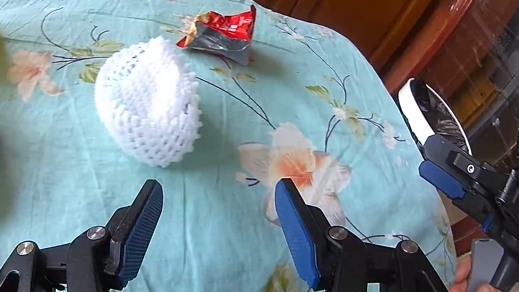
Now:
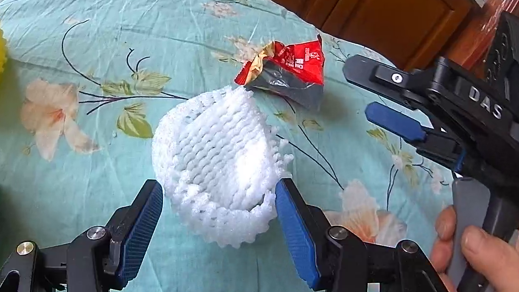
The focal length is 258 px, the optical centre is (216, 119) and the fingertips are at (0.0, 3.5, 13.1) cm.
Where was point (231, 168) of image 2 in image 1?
[155, 97]
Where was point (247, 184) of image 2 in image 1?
[165, 105]
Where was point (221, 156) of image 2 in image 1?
[147, 89]
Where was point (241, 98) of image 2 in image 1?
[163, 46]
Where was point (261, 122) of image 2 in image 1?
[177, 63]
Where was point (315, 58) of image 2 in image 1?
[247, 23]
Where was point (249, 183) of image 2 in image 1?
[166, 104]
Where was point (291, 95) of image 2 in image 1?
[228, 55]
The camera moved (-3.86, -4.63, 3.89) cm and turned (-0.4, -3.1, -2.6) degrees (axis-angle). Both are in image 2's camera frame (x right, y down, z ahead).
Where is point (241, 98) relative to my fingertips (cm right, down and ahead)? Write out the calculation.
Match in image 1: (163, 46)
Lens distortion: small
Corrected for the turn = (163, 46) rotated by (0.4, 3.1, 2.6) degrees = (181, 43)
Shift in x = 181 - 241 = -60 px
Pixels from centre = 181 - 216 = -35 px
Depth = (focal length * move right - pixels from centre * move ahead) / shift = (258 * (-3.86) - (-35) * 3.89) / (-60) = (-995.88 - (-136.15)) / (-60) = -859.73 / (-60) = 14.3 cm
Right of the camera = (x - centre x) * depth / focal length = (241 - 216) * 14.3 / 258 = 1.4 cm
Down from the camera = (y - centre y) * depth / focal length = (98 - 119) * 14.3 / 258 = -1.2 cm
From the fingertips = (right, down, depth) - fingertips = (1.4, -1.2, 14.3) - (0.0, 3.5, 13.1) = (1.4, -4.7, 1.2) cm
Between the fingers? no
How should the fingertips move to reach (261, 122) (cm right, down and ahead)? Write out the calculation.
Match in image 1: (177, 63)
Lens distortion: small
Corrected for the turn = (177, 63) rotated by (0.4, 3.1, 2.6) degrees = (194, 60)
Shift in x = 194 - 261 = -67 px
Pixels from centre = 194 - 216 = -22 px
Depth = (focal length * move right - pixels from centre * move ahead) / shift = (258 * (-3.86) - (-22) * 3.89) / (-67) = (-995.88 - (-85.58)) / (-67) = -910.3 / (-67) = 13.6 cm
Right of the camera = (x - centre x) * depth / focal length = (261 - 216) * 13.6 / 258 = 2.4 cm
Down from the camera = (y - centre y) * depth / focal length = (122 - 119) * 13.6 / 258 = 0.2 cm
From the fingertips = (right, down, depth) - fingertips = (2.4, 0.2, 13.6) - (0.0, 3.5, 13.1) = (2.4, -3.3, 0.5) cm
Between the fingers? no
